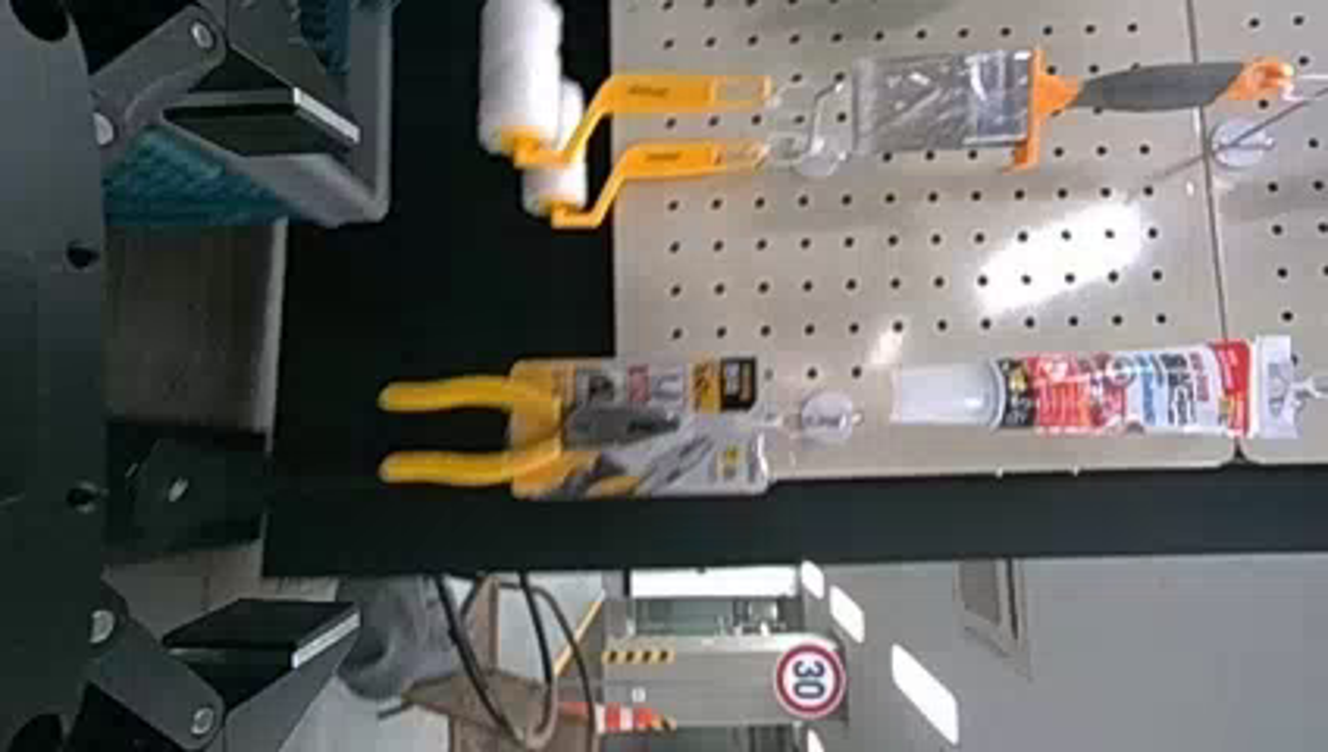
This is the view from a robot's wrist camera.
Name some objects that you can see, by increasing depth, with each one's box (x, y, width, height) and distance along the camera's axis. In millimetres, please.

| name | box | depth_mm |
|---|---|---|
| sealant tube | [893, 335, 426, 104] | 339 |
| yellow-handled pliers | [379, 376, 301, 110] | 350 |
| white paint roller | [479, 0, 82, 154] | 359 |
| white paint roller | [523, 78, 66, 138] | 431 |
| white pegboard | [614, 0, 620, 476] | 450 |
| round speed limit sign | [774, 645, 72, 76] | 5049 |

